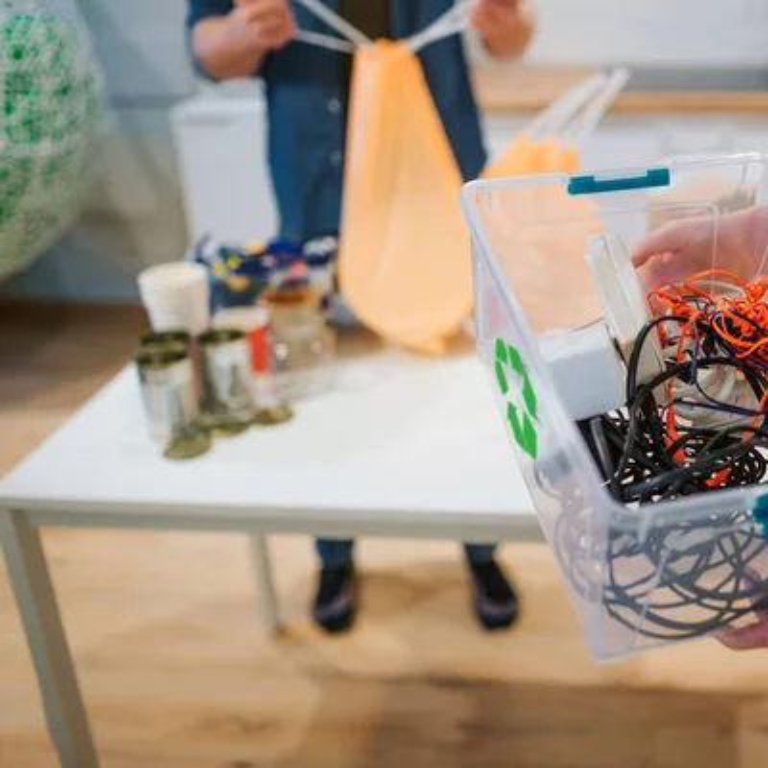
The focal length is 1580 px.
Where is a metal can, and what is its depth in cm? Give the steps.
Location: (171, 402)
Endpoints: (156, 350), (187, 457)
Size in pixels = √((187 − 156)² + (457 − 350)²) = 111 px
Physical size ≈ 14.2 cm
Depth = focal length × physical size / size in pixels = 1580 × 14.2 / 111 = 202.1 cm
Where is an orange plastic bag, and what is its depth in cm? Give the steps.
Location: (400, 206)
Endpoints: (384, 41), (423, 352)
Size in pixels = √((423 − 384)² + (352 − 41)²) = 313 px
Physical size ≈ 45.4 cm
Depth = focal length × physical size / size in pixels = 1580 × 45.4 / 313 = 229.2 cm
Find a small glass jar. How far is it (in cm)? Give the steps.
Location: (298, 342)
Endpoints: (290, 287), (306, 396)
Size in pixels = √((306 − 290)² + (396 − 287)²) = 110 px
Physical size ≈ 14.9 cm
Depth = focal length × physical size / size in pixels = 1580 × 14.9 / 110 = 214.0 cm
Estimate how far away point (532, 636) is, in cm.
260.5
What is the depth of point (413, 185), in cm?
230.3
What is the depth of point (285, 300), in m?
2.13
